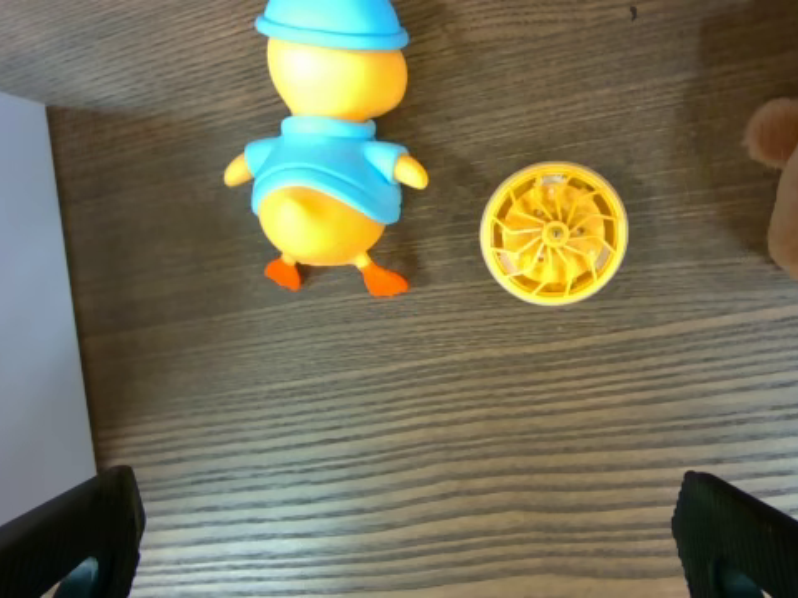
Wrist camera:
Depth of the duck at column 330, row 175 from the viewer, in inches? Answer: 7.4 inches
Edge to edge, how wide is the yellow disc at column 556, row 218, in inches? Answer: 2.0 inches
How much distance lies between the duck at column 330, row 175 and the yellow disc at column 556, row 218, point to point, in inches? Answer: 3.2 inches
